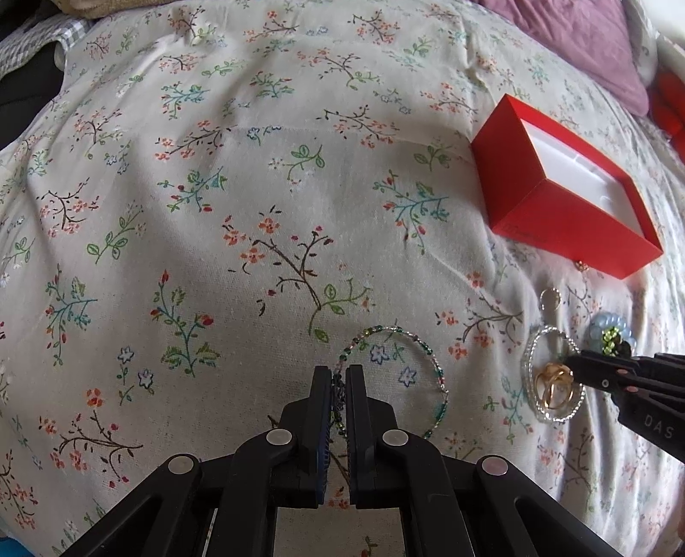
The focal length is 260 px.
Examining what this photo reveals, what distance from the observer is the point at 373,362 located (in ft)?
0.464

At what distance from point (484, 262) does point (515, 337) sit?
49 mm

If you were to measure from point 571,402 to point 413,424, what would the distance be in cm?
12.0

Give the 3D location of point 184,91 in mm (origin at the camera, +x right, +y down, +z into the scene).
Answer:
(-141, -176, 214)

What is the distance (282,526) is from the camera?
0.105 m

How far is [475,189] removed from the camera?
7.78 inches

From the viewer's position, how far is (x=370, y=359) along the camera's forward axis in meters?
0.142

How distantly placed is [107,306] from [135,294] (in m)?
0.019

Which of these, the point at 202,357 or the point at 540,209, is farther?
the point at 540,209

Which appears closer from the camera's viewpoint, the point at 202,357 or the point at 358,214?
the point at 202,357

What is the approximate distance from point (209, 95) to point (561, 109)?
1.394 ft

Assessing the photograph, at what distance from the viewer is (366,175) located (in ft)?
0.600

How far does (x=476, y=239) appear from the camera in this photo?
0.179 metres

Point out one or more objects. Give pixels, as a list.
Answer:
- green beaded bracelet (424, 355)

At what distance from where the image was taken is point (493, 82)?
27.6 centimetres

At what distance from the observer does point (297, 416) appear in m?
0.092

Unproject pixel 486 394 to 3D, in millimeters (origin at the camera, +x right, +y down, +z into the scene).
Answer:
(74, 55, 145)

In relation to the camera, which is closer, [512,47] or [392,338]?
[392,338]
